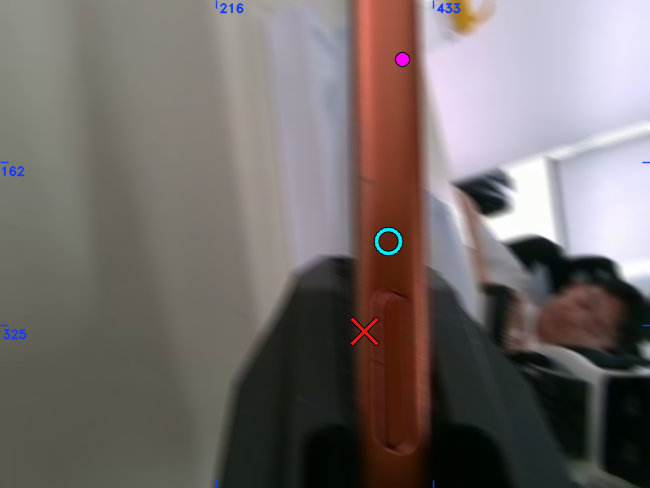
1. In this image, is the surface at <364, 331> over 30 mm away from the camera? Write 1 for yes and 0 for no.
1
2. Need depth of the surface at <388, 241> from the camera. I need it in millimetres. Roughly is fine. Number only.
62
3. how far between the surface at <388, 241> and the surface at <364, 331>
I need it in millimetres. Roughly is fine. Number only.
11
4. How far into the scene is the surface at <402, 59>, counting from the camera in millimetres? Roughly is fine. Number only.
66
